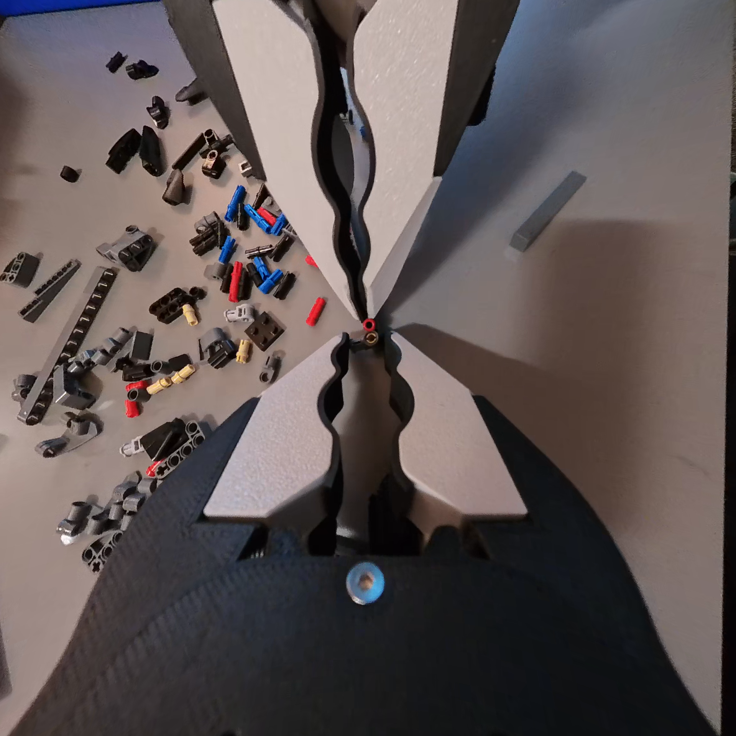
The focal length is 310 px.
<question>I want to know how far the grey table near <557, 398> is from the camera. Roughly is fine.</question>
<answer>5 in.</answer>
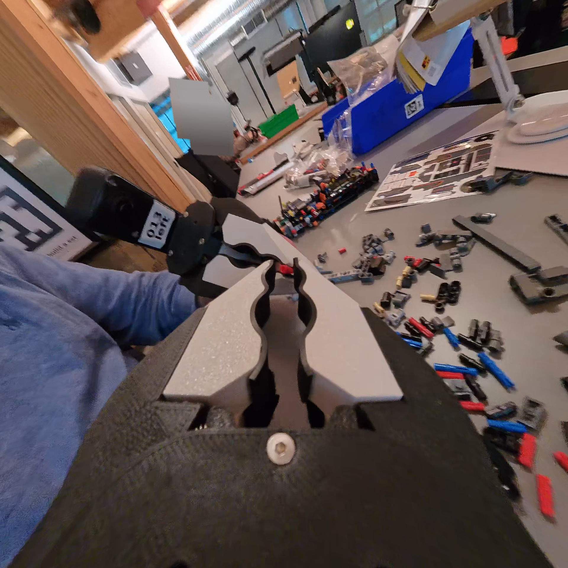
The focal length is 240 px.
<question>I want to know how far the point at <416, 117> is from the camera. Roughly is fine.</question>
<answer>22 in.</answer>
